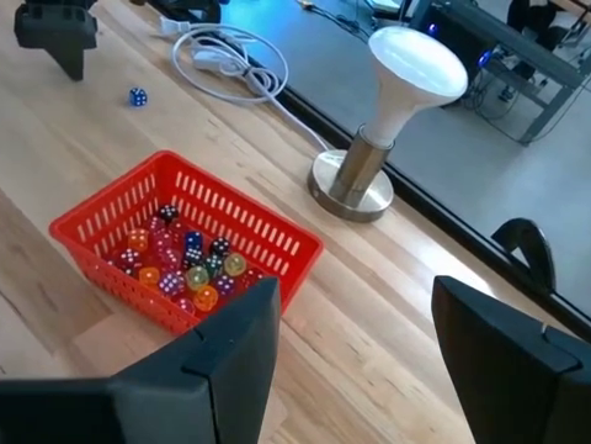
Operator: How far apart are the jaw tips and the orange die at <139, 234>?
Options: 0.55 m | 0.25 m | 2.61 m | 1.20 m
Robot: 0.25 m
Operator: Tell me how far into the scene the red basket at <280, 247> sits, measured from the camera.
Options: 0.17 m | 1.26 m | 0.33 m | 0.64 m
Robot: 0.33 m
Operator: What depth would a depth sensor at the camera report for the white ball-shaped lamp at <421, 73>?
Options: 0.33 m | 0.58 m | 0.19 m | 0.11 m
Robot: 0.33 m
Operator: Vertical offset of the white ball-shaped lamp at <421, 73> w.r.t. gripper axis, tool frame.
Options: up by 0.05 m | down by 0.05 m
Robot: up by 0.05 m
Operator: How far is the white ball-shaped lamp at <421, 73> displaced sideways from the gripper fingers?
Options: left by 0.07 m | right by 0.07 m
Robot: right by 0.07 m
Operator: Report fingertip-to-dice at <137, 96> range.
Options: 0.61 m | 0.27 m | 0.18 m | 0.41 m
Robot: 0.41 m
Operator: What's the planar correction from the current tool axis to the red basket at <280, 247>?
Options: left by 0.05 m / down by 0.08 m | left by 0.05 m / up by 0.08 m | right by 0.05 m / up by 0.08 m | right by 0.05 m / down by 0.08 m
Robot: left by 0.05 m / down by 0.08 m
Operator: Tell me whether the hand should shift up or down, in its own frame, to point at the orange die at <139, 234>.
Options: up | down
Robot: down
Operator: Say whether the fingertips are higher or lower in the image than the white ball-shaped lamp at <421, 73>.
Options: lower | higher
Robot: lower
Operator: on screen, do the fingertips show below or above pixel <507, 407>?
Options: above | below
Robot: above
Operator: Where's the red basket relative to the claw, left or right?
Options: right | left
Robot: left
